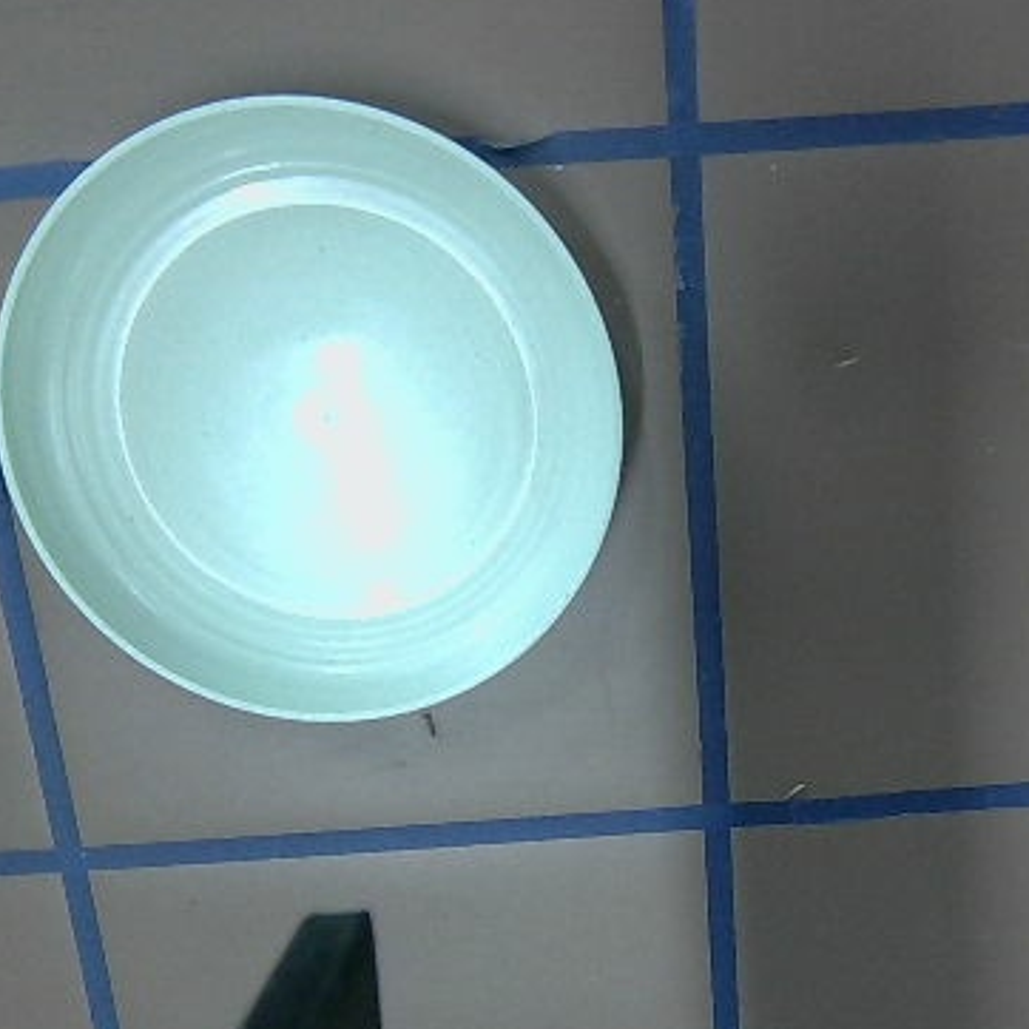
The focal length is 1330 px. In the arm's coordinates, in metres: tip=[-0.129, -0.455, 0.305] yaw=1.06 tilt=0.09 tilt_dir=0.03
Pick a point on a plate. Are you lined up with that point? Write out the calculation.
Plate: pixel (311, 416)
Where the gripper would land: (692, 478)
Offset right in the image ≈ -0.125 m
Offset up in the image ≈ 0.026 m
Image right, in the arm's axes = (cos(yaw), sin(yaw)) = (cos(1.06), sin(1.06)) = (0.489, 0.872)
Image up, in the arm's axes = (-sin(yaw), cos(yaw)) = (-0.872, 0.489)
Move = offset right · image right + offset up · image up = -0.125 · (0.489, 0.872) + 0.026 · (-0.872, 0.489) = (-0.084, -0.096) m
Target = tip + move = (-0.129, -0.455) + (-0.084, -0.096) = (-0.213, -0.551) m
Length of the move = √((-0.084)² + (-0.096)²) = 0.128 m
Lined up (within 0.02 m)? 0.128 ≥ 0.02, so no
